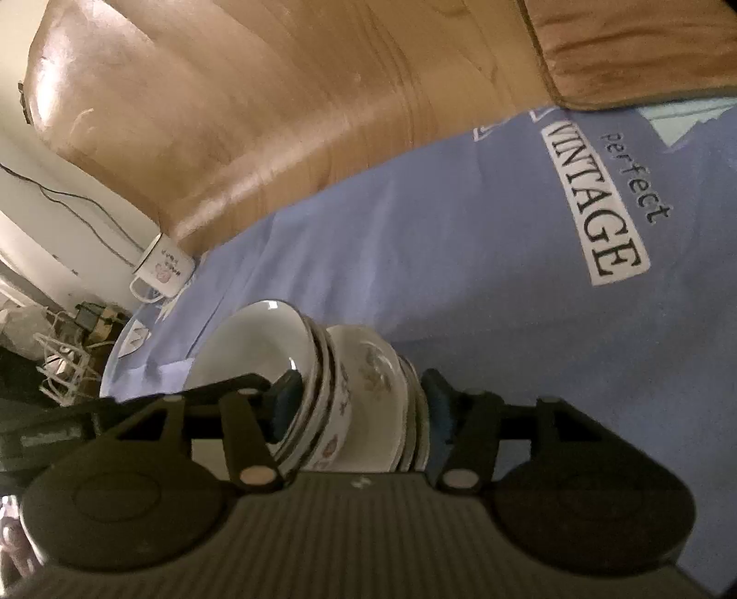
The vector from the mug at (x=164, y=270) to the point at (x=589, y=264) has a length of 21.2 inches.
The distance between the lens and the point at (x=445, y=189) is 9.6 inches.
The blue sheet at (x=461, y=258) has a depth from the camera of 7.8 inches.
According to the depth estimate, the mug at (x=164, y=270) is 18.5 inches from the camera.
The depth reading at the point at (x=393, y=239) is 9.7 inches.
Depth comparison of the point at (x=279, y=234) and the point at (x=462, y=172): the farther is the point at (x=279, y=234).
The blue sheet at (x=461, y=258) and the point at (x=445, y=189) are 2.9 inches apart.
